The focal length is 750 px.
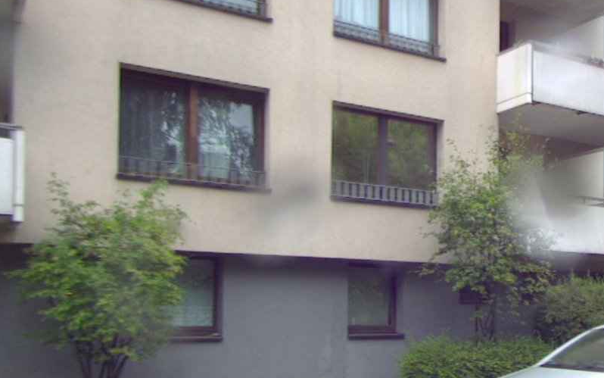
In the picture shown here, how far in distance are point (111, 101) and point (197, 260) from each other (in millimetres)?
2747

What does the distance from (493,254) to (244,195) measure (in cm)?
424

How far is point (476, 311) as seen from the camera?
1475 centimetres

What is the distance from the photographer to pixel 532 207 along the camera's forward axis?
12.4 metres

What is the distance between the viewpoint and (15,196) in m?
10.3

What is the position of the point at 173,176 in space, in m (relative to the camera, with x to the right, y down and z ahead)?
(-1.91, -0.14, 12.03)

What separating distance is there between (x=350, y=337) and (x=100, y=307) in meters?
4.83

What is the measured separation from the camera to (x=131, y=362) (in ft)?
39.0

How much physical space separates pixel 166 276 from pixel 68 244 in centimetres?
199

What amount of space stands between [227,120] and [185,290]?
282 cm

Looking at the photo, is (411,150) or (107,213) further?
(411,150)

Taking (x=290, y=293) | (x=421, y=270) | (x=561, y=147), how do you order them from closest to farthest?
(x=290, y=293)
(x=421, y=270)
(x=561, y=147)

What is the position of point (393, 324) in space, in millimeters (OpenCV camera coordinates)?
(1745, 2478, 14045)

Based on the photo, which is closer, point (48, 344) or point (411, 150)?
point (48, 344)

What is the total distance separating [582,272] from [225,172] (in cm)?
710

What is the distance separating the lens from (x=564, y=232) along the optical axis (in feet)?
46.3

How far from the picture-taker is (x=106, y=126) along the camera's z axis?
38.7 ft

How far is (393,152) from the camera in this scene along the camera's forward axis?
17662mm

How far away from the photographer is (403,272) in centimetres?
1404

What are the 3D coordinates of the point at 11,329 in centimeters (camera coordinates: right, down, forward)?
(-405, 196, 1125)

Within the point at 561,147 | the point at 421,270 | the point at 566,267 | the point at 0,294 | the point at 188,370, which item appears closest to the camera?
the point at 0,294

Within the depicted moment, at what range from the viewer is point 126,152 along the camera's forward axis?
475 inches
